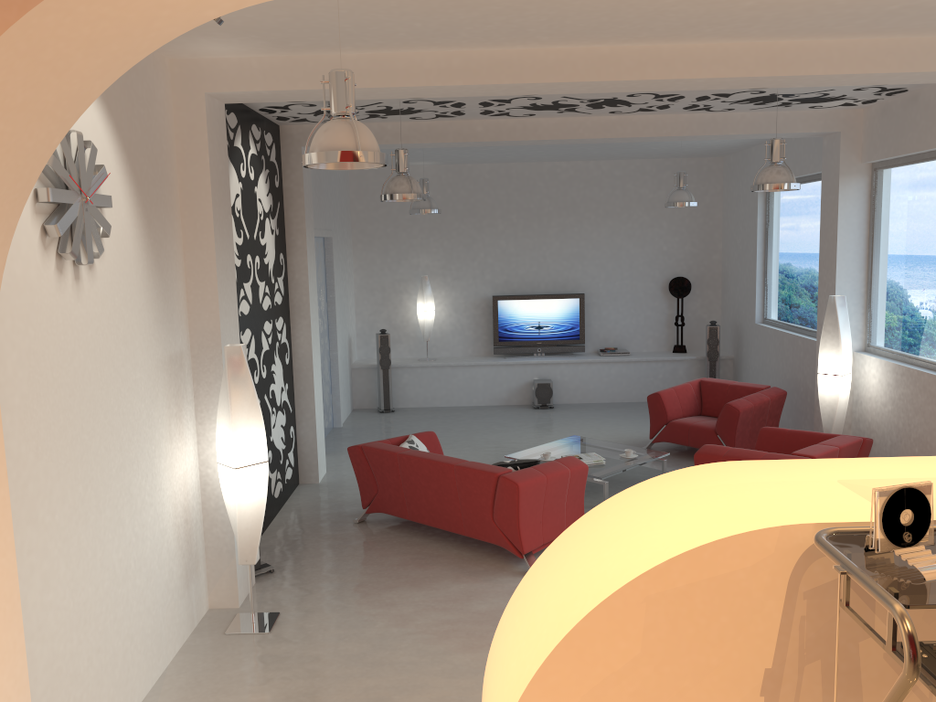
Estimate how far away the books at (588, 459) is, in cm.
760.6
